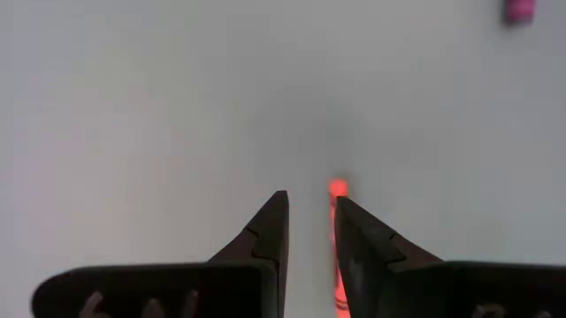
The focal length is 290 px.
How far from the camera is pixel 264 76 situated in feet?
0.46

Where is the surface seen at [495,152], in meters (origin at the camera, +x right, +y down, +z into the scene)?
(0.096, -0.004, 0.131)

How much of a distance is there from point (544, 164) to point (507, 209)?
0.03m

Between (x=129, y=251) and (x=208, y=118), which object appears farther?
(x=129, y=251)

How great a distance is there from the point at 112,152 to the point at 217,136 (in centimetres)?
6.7

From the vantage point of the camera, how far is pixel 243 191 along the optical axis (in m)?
0.16

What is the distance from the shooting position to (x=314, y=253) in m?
0.16

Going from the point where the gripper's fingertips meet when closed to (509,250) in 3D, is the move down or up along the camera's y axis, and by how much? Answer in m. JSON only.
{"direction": "down", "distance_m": 0.026}

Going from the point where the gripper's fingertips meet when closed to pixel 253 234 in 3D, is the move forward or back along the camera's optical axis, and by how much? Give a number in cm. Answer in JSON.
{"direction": "back", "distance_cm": 3.7}

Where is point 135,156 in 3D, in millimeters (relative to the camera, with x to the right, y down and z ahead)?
(-88, -2, 165)

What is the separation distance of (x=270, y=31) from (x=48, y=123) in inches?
5.65

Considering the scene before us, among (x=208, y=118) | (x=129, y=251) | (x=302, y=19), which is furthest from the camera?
(x=129, y=251)

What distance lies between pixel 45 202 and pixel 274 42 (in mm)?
180

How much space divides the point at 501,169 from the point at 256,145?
118mm

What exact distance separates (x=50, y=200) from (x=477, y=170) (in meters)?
0.25

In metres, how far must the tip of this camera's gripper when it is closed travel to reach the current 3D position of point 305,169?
0.04

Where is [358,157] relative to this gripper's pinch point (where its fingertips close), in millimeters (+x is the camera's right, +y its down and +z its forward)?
(25, -20, 33)

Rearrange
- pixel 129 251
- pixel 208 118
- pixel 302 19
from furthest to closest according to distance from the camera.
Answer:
1. pixel 129 251
2. pixel 208 118
3. pixel 302 19

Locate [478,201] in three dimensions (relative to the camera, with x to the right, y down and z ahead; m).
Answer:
(0.093, 0.020, 0.138)

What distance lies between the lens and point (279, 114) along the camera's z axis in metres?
0.14

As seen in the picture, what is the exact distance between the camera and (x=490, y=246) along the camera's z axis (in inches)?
5.63

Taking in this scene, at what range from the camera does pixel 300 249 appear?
0.16 m

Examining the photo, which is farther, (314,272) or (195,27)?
(314,272)

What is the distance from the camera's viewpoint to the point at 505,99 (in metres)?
0.12

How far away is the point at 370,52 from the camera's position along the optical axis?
0.13 m

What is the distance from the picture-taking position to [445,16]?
0.12m

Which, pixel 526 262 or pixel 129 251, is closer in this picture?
pixel 526 262
